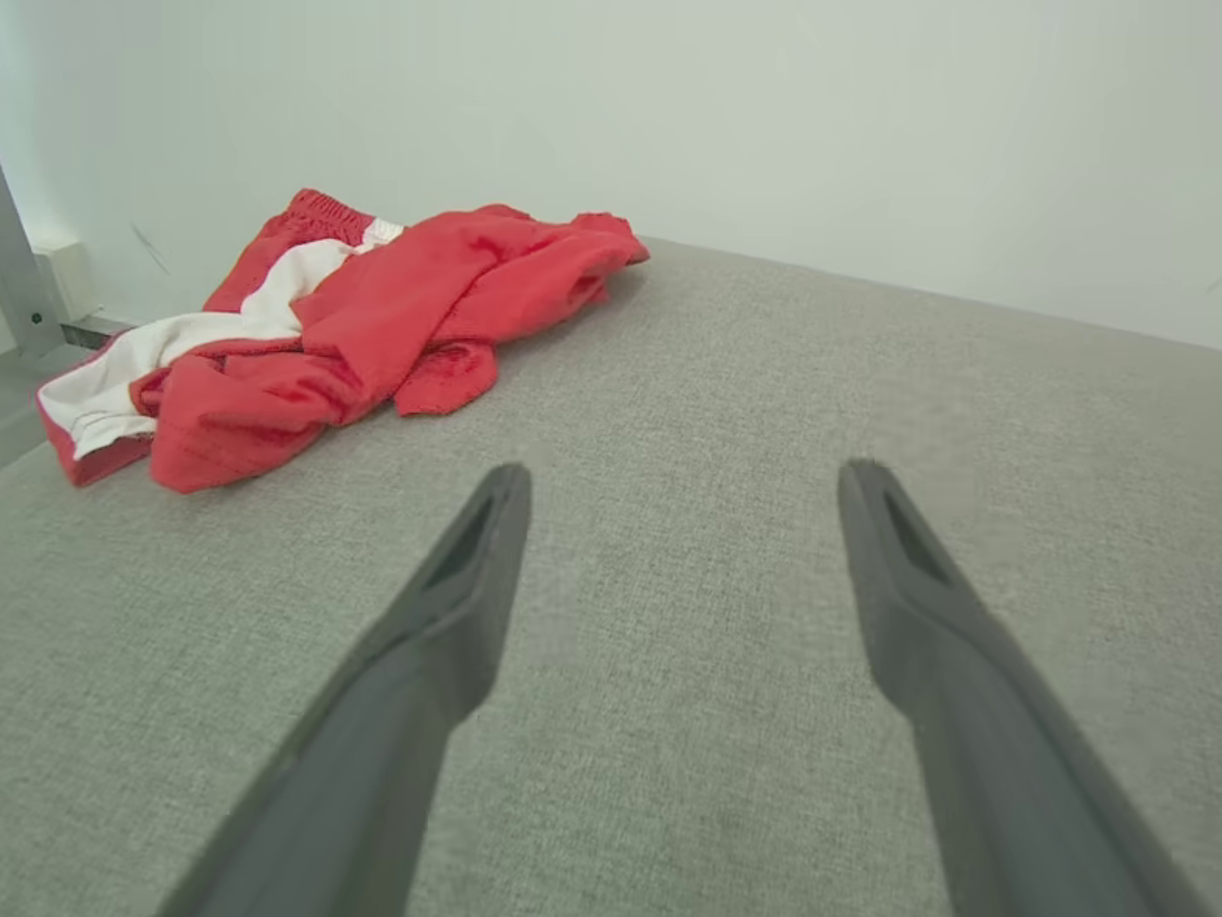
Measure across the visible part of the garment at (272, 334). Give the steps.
Actual span ≈ 28.6 cm
Edge pixels: (40, 409), (625, 221)
Apparent span = √((625 - 40)² + (409 - 221)²) = 614 px
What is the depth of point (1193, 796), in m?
0.194
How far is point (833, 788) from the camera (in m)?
0.193
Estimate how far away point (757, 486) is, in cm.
27.5
